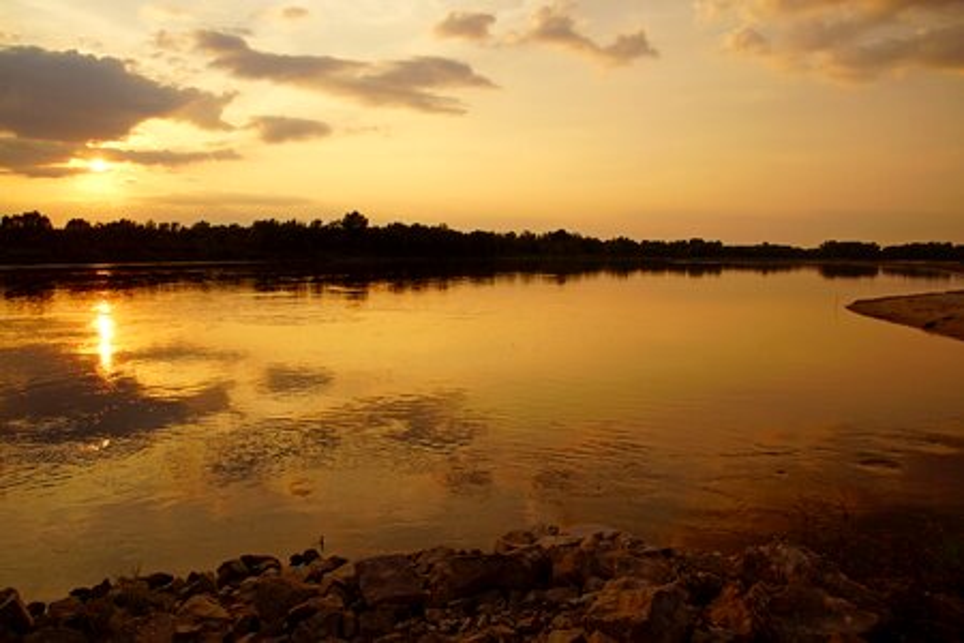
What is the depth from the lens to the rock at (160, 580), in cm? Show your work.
Edge pixels: (146, 584), (173, 576)
Actual size parallel to the image plane ≈ 32.2 cm
Size in pixels = √((173 − 146)² + (584 − 576)²) = 28 px
Focal length ≈ 850 px
Depth = focal length × actual size / size in pixels = 850 × 32.2 / 28 = 977.5 cm
